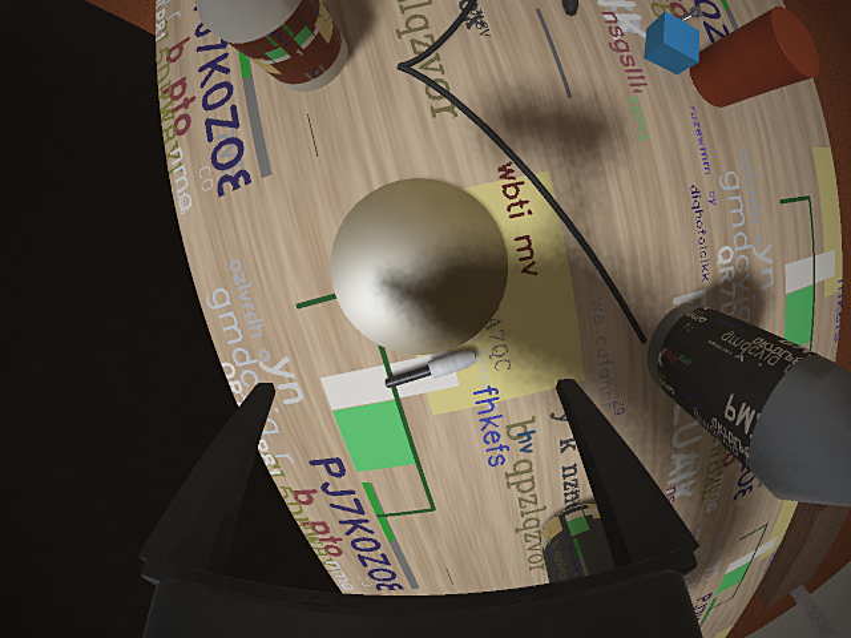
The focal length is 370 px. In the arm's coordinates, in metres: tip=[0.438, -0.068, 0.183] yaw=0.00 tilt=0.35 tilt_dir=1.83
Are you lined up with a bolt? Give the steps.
Bolt: at (692, 13)
Spot straight below the gripper: (431, 313)
Gap right in the image ~ 0.184 m
Gap up in the image ~ 0.222 m
Image right, in the arm's axes = (cos(yaw), sin(yaw)) = (cos(0.00), sin(0.00)) = (1.000, 0.000)
Image up, in the arm's axes = (-sin(yaw), cos(yaw)) = (0.000, 1.000)
Move = gap right * image right + gap up * image up = 0.184 * (1.000, 0.000) + 0.222 * (0.000, 1.000) = (0.184, 0.222) m
Target = tip + move = (0.438, -0.068) + (0.184, 0.222) = (0.622, 0.154) m
Length of the move = sqrt(0.184**2 + 0.222**2) = 0.288 m
Lined up (within 0.02 m)? 0.288 >= 0.02, so no
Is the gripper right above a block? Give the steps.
Block: at (672, 44)
Spot straight below the gripper: (431, 313)
Gap right in the image ~ 0.145 m
Gap up in the image ~ 0.174 m
Image right, in the arm's axes = (cos(yaw), sin(yaw)) = (cos(0.00), sin(0.00)) = (1.000, 0.000)
Image up, in the arm's axes = (-sin(yaw), cos(yaw)) = (0.000, 1.000)
Move = gap right * image right + gap up * image up = 0.145 * (1.000, 0.000) + 0.174 * (0.000, 1.000) = (0.145, 0.174) m
Target = tip + move = (0.438, -0.068) + (0.145, 0.174) = (0.583, 0.106) m
Length of the move = sqrt(0.145**2 + 0.174**2) = 0.226 m
Lined up (within 0.02 m)? 0.226 >= 0.02, so no
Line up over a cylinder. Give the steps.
Cylinder: at (743, 72)
Spot straight below the gripper: (431, 313)
Gap right in the image ~ 0.182 m
Gap up in the image ~ 0.158 m
Image right, in the arm's axes = (cos(yaw), sin(yaw)) = (cos(0.00), sin(0.00)) = (1.000, 0.000)
Image up, in the arm's axes = (-sin(yaw), cos(yaw)) = (0.000, 1.000)
Move = gap right * image right + gap up * image up = 0.182 * (1.000, 0.000) + 0.158 * (0.000, 1.000) = (0.182, 0.158) m
Target = tip + move = (0.438, -0.068) + (0.182, 0.158) = (0.620, 0.090) m
Length of the move = sqrt(0.182**2 + 0.158**2) = 0.241 m
Lined up before moving (within 0.02 m)? 0.241 >= 0.02, so no
